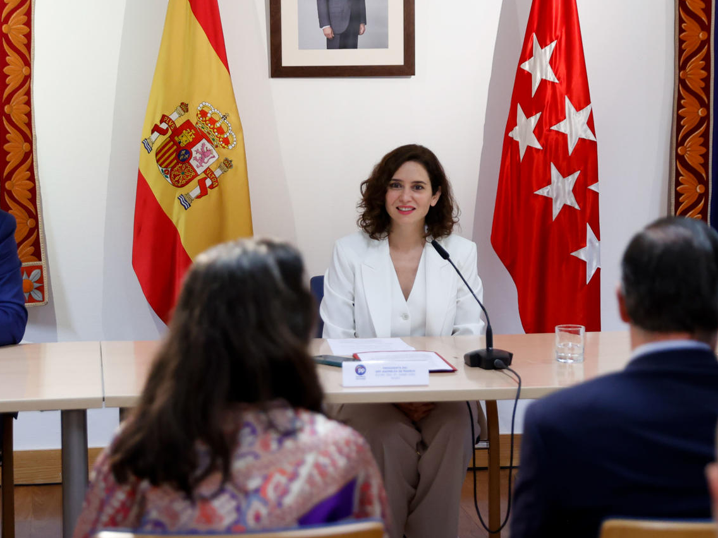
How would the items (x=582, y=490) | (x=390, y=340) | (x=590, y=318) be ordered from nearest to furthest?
(x=582, y=490) → (x=390, y=340) → (x=590, y=318)

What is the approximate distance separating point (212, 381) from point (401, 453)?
1689 mm

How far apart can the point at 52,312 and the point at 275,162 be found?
109cm

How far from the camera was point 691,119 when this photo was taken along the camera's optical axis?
164 inches

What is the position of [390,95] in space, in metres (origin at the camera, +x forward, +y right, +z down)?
(4.17, 0.13, -0.72)

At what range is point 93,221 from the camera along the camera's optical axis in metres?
4.18

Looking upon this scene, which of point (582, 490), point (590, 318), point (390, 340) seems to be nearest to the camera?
point (582, 490)

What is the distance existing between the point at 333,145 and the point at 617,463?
2.89 m

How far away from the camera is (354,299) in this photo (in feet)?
11.3

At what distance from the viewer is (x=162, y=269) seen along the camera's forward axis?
4014 mm

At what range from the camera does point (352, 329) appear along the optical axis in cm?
344

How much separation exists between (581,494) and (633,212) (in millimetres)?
2996

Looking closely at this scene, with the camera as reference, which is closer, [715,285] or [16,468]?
[715,285]

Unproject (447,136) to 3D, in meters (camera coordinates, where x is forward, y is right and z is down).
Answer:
(4.21, 0.37, -0.55)

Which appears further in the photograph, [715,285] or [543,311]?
[543,311]

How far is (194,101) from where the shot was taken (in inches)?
156

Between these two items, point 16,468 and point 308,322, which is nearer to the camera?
point 308,322

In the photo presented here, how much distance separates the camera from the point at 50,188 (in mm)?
4155

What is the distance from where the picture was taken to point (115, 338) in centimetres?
425

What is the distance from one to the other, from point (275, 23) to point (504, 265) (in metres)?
1.36

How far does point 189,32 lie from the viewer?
3.96 m

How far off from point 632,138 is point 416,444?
6.18 feet

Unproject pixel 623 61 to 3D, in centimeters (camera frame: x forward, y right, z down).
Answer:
(420, 112, -88)
